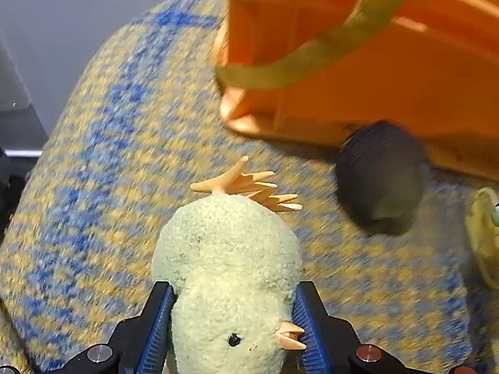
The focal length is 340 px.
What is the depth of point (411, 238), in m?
0.20
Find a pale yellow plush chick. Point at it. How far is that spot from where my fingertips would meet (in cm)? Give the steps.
Where the fingertips would meet: pixel (235, 293), depth ≈ 13.1 cm
Pale yellow plush chick: pixel (229, 289), depth ≈ 9.5 cm
Ahead = object depth − fingertip depth = 9.5 − 13.1 = -3.6 cm
Right of the fingertips ≈ -0.2 cm
Down from the fingertips ≈ -1.1 cm
Straight-line distance = √(ahead² + right² + down²) = √((-3.6)² + (-0.2)² + (-1.1)²) = 3.8 cm
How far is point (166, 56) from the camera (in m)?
0.28
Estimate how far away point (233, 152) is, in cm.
23.0
